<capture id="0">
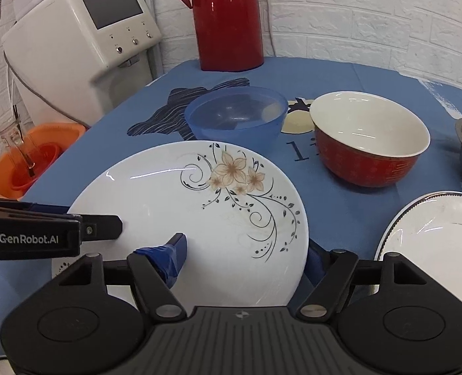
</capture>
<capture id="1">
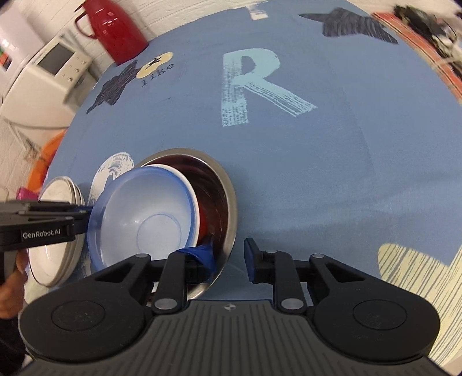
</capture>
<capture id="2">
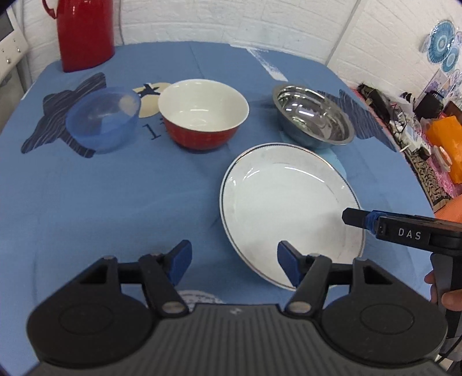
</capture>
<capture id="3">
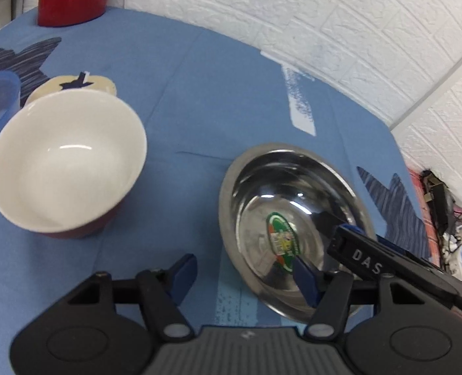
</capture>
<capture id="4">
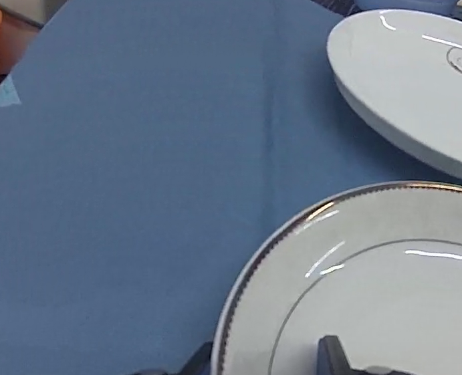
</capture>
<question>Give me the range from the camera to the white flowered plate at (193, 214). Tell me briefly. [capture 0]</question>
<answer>Its depth is about 0.176 meters.</answer>
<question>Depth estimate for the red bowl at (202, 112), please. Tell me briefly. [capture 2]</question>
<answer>It's about 0.286 meters away.</answer>
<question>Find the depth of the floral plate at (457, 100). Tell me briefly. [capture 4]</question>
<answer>I'd say 0.302 meters.</answer>
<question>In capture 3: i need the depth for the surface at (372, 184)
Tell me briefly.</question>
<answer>The depth is 0.322 meters.</answer>
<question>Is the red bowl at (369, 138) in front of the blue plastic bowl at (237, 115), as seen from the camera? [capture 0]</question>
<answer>Yes</answer>
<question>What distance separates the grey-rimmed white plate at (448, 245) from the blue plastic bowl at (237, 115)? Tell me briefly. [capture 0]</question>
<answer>Looks like 0.253 meters.</answer>
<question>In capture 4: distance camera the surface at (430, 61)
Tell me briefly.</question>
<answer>0.328 meters or so.</answer>
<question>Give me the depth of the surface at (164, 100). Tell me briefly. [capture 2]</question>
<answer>Its depth is about 0.234 meters.</answer>
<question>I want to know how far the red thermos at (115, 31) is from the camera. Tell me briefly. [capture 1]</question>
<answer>0.487 meters.</answer>
